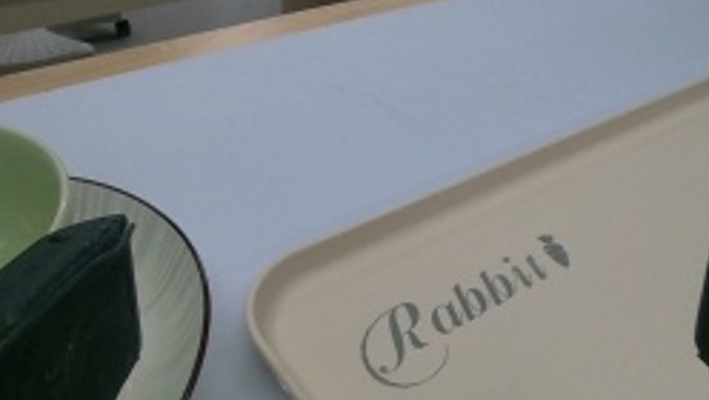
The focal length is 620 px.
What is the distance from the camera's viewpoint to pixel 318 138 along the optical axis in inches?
12.87

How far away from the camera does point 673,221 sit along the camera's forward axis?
266 mm

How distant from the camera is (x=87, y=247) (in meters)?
0.083

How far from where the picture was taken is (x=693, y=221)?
0.872ft

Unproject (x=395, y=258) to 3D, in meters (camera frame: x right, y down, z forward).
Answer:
(0.016, 0.023, 0.245)

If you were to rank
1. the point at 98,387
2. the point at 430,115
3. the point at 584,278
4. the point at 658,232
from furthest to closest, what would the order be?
the point at 430,115, the point at 658,232, the point at 584,278, the point at 98,387

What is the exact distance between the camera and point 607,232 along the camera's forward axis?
259 millimetres

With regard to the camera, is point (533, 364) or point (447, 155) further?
point (447, 155)

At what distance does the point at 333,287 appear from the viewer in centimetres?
23.1

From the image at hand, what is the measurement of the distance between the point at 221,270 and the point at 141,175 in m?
0.083

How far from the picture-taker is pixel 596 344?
0.688 ft

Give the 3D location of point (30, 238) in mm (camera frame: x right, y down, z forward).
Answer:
(-99, 12, 188)

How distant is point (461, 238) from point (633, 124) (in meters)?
0.138

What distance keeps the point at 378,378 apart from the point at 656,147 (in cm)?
20.7

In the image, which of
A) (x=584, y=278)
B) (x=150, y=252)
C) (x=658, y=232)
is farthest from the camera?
(x=658, y=232)

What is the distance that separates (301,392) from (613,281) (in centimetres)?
12.9

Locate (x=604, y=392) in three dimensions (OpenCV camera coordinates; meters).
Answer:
(0.078, 0.060, 0.193)

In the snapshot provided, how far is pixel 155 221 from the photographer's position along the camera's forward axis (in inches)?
8.58

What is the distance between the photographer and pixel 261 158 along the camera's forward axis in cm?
31.1

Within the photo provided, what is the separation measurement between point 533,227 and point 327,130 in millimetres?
125

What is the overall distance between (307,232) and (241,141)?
0.282 ft

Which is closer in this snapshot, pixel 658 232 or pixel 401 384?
pixel 401 384

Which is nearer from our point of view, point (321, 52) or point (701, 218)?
point (701, 218)
